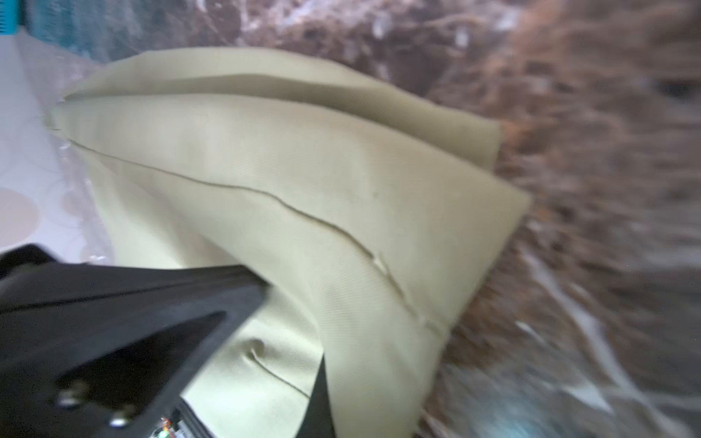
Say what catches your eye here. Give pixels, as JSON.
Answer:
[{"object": "cloth", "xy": [303, 171]}]

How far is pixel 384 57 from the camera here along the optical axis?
65 mm

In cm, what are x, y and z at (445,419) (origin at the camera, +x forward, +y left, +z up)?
(8.3, -3.2, -6.4)

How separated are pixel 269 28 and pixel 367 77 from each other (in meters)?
0.044

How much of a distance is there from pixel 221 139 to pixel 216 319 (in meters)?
0.070

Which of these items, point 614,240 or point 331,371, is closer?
point 614,240

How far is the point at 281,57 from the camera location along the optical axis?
0.079m

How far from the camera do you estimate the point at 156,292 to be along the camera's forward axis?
0.089 meters

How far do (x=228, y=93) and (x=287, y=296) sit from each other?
8.0 centimetres

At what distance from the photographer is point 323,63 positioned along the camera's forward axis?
0.073 meters

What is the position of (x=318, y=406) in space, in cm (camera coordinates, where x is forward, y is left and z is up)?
(6.4, 0.9, -4.6)

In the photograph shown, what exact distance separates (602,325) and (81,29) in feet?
1.122

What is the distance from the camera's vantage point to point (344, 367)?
0.074 meters

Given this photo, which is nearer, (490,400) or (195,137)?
(490,400)

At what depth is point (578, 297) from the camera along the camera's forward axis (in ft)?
0.176

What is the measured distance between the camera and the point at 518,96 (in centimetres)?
5.1

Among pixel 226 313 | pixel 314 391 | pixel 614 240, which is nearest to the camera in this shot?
pixel 614 240

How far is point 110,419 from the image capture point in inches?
3.47
